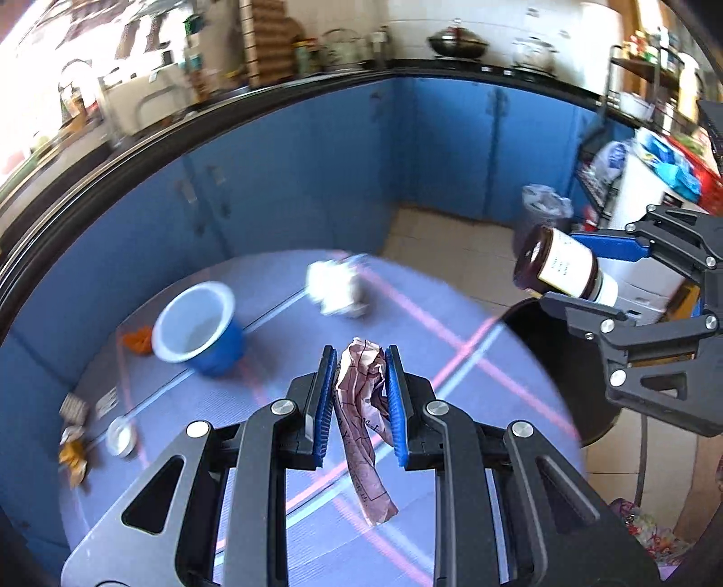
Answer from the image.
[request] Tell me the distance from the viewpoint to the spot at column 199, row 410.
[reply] The depth is 20.6 cm.
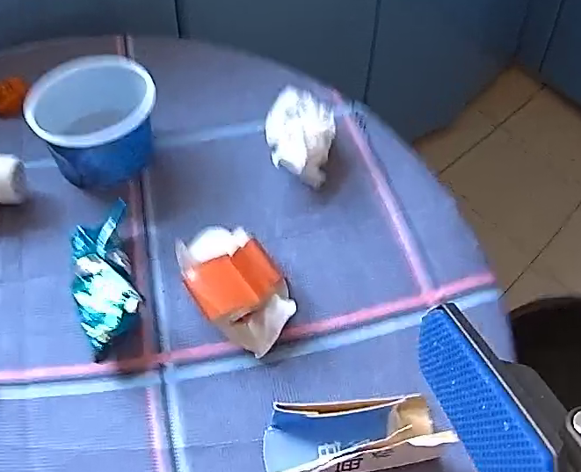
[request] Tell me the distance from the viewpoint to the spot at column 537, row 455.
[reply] The depth is 7.4 cm.
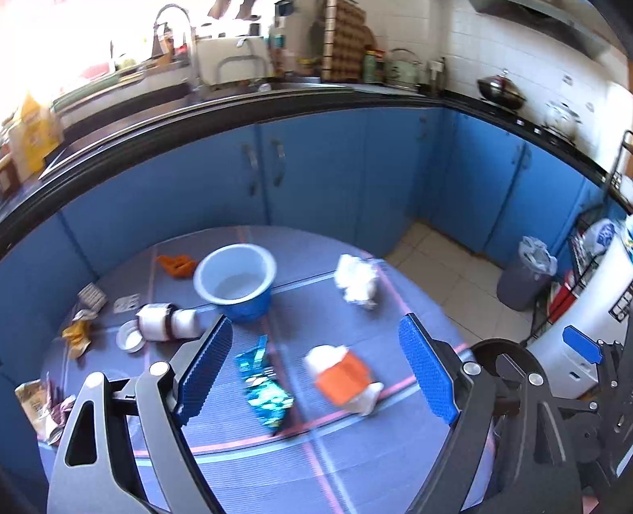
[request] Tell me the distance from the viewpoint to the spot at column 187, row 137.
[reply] The depth is 31.5 cm.
